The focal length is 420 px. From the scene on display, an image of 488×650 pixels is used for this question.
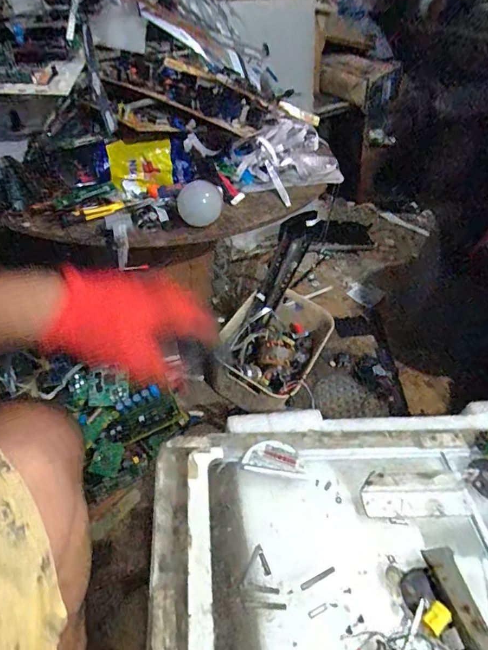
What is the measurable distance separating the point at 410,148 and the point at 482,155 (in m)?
0.262

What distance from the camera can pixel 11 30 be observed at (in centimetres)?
58.3

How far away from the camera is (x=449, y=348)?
107.6 centimetres

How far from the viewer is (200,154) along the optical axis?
2.236 ft

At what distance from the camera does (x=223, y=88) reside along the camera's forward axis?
25.63 inches

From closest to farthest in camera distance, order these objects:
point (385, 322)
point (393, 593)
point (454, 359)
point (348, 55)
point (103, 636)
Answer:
1. point (393, 593)
2. point (103, 636)
3. point (454, 359)
4. point (385, 322)
5. point (348, 55)

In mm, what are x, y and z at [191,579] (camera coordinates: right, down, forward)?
(-57, 270, 460)

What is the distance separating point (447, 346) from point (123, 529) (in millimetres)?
842

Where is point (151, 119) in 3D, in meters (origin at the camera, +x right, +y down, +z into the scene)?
(-0.145, -0.323, 0.644)

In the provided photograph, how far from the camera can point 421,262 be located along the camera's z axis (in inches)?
48.01

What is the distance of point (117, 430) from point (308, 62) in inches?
53.51

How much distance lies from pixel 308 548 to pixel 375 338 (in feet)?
2.513

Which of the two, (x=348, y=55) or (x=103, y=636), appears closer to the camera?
(x=103, y=636)

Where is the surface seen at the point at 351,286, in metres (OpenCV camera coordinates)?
(0.328, -0.120, 1.336)

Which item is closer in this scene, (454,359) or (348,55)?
(454,359)

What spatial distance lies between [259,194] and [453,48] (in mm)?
1599

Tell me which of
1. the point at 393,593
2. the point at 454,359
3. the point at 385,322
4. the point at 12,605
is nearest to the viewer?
the point at 12,605

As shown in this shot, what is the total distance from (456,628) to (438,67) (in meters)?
2.007

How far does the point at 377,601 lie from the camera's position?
0.469 meters

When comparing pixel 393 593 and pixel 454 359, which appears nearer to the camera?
pixel 393 593

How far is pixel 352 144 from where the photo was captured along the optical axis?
1703mm

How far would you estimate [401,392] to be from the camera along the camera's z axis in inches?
40.52

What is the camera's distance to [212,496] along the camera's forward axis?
1.718 ft
